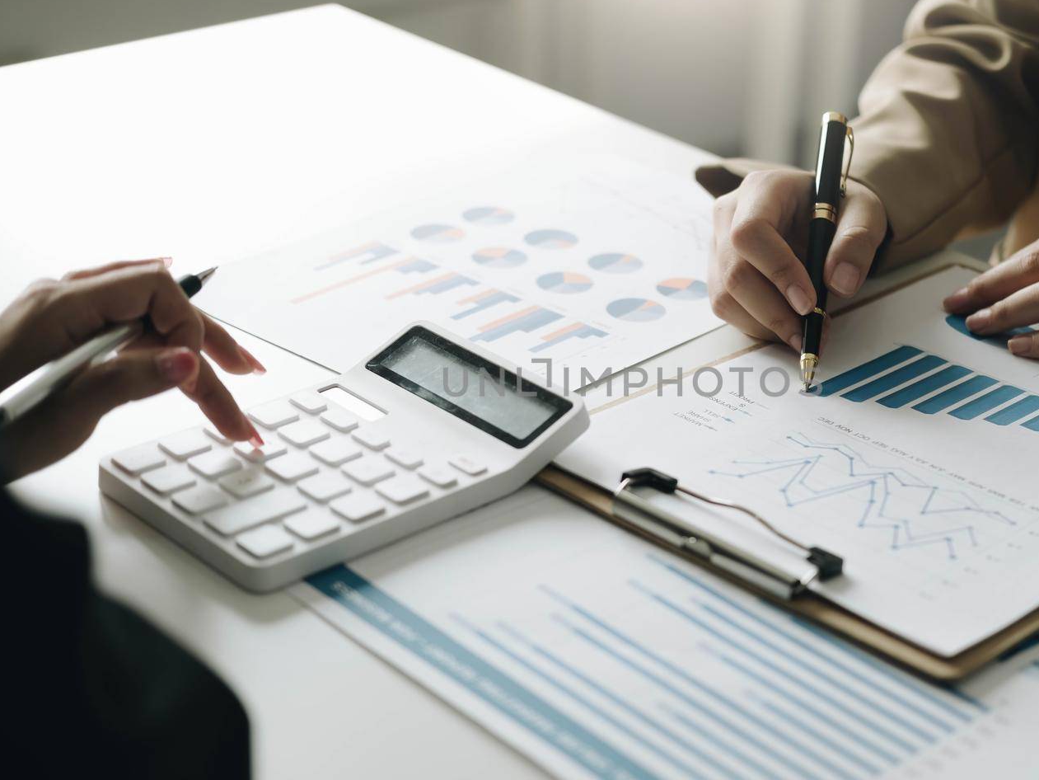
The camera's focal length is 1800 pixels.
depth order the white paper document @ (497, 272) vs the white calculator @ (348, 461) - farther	the white paper document
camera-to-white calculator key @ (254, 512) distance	68.1 centimetres
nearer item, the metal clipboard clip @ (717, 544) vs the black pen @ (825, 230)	the metal clipboard clip
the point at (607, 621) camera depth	65.1 centimetres
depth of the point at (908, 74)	108.1 centimetres
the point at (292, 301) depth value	88.3 centimetres
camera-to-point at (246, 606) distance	65.9 centimetres
